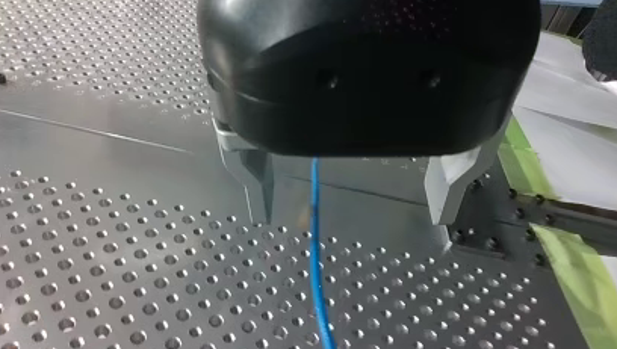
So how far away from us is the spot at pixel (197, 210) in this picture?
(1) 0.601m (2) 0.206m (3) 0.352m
(3) 0.352m
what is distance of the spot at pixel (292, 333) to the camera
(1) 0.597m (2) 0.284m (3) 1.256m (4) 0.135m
(2) 0.284m
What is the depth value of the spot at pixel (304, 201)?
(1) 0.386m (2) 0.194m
(1) 0.386m
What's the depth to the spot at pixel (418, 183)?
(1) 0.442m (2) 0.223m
(1) 0.442m
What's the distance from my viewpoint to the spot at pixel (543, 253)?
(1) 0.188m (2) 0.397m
(2) 0.397m
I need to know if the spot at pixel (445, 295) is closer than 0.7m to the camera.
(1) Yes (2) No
(1) Yes
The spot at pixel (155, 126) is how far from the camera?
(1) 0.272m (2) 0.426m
(2) 0.426m
